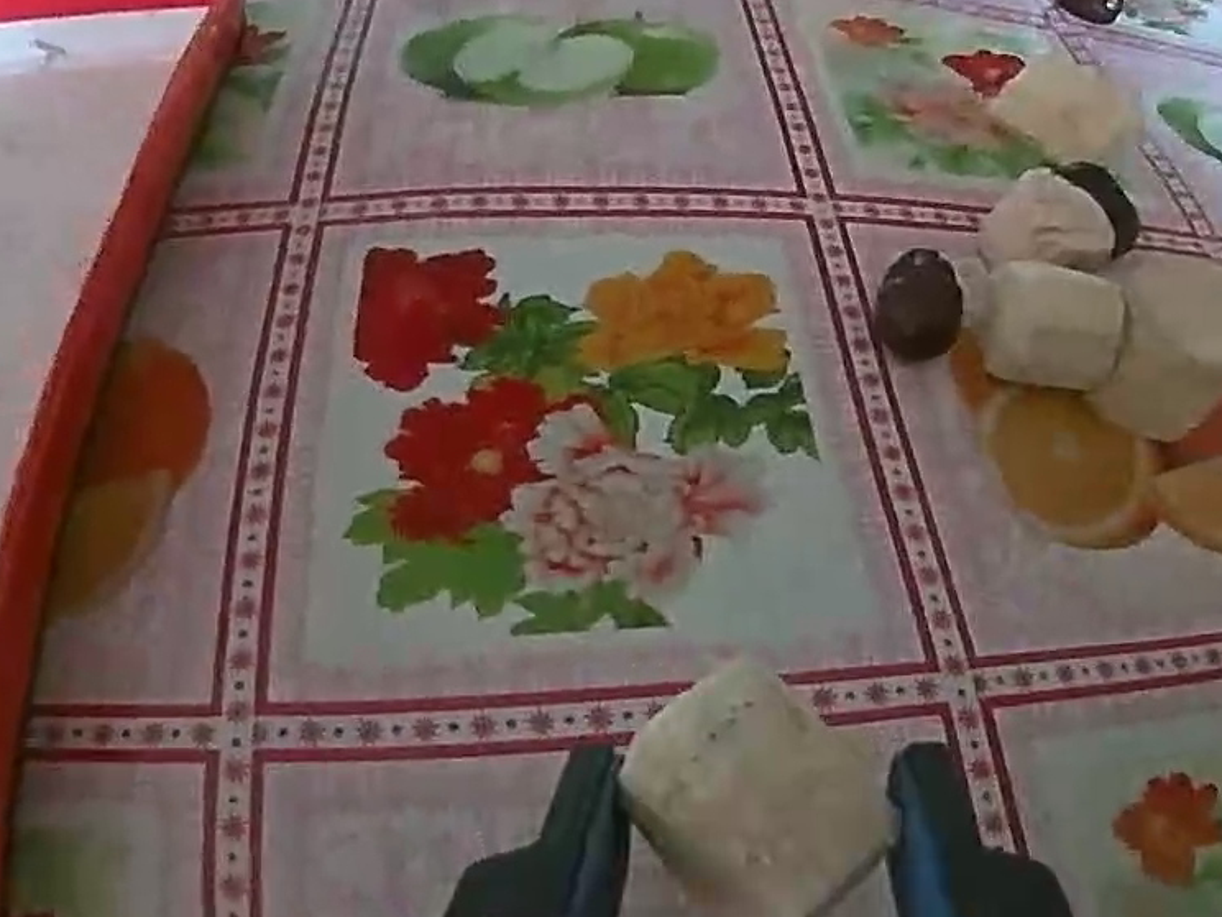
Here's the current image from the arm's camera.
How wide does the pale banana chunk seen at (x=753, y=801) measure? Probably around 2.8 centimeters.
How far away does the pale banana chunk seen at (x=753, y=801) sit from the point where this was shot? Looks like 10.3 centimeters.
